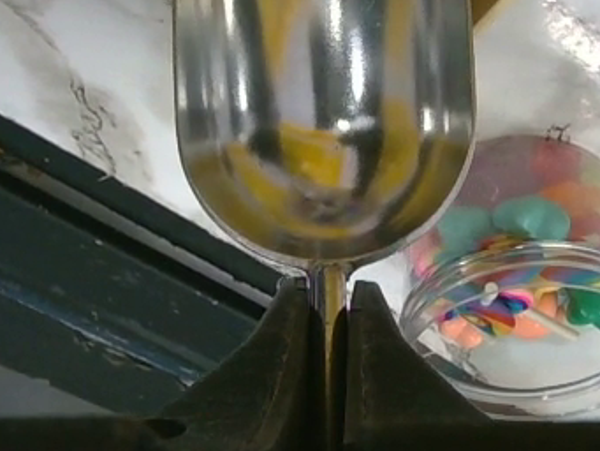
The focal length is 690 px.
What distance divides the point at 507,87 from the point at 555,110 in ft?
0.060

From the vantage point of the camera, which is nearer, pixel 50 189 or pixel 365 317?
pixel 365 317

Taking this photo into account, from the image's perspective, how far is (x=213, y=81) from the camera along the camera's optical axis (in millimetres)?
121

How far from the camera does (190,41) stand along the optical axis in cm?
12.1

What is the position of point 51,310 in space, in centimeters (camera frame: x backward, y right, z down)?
(-33.7, -11.6, 4.0)

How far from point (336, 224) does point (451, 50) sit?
0.036 m

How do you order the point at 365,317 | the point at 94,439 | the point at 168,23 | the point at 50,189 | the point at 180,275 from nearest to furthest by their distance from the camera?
the point at 94,439 → the point at 365,317 → the point at 168,23 → the point at 50,189 → the point at 180,275

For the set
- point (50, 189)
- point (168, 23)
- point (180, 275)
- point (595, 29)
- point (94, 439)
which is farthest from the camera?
point (180, 275)

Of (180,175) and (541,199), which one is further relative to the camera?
(180,175)

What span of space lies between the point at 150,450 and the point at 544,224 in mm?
183

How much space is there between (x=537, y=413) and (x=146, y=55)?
0.596 ft

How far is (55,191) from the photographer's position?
0.949 feet

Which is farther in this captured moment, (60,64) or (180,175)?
(180,175)

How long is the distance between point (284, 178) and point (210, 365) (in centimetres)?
25.0

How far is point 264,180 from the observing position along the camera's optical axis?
0.401ft

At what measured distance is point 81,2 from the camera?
0.218m

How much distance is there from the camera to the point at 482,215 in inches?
8.44

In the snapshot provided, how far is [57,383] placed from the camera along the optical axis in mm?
381

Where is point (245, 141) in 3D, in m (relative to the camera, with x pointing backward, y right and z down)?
(-0.122, -0.009, -0.015)

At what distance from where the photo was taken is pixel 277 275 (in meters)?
0.295

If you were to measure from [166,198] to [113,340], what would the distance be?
0.107m

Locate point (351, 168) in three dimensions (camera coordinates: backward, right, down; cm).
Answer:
(-11.9, 0.9, -1.0)

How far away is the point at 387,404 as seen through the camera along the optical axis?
81 mm
